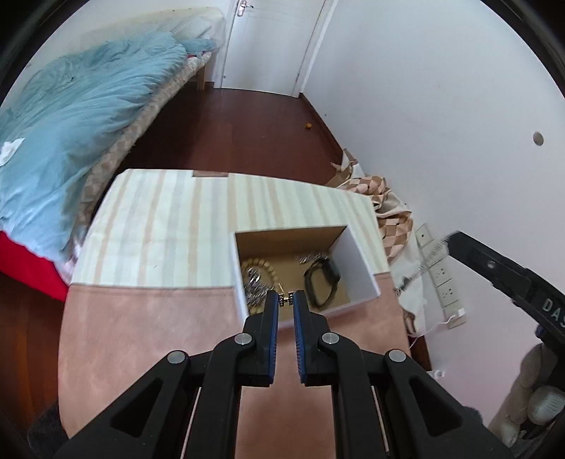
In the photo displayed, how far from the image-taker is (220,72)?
1.688m

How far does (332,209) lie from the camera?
0.446 meters

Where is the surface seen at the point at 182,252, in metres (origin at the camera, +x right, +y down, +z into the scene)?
(-0.155, 0.020, 0.306)

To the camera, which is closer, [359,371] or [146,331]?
[359,371]

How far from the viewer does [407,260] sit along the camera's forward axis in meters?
0.794

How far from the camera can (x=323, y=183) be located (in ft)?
4.122

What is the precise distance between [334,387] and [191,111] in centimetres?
188.2

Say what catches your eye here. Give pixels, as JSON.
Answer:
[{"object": "earring", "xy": [286, 298]}]

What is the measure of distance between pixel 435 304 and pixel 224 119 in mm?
1755

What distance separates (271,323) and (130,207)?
1.212 feet

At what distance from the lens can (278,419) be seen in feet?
0.679

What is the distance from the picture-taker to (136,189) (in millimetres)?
344

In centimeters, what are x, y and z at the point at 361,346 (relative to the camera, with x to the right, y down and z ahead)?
(12.1, 16.6, 29.2)

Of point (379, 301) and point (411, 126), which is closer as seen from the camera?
point (379, 301)

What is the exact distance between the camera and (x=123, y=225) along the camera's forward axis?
298 mm

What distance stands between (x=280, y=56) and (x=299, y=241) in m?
2.292

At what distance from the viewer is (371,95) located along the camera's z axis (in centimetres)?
101.9

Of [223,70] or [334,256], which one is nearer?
[334,256]
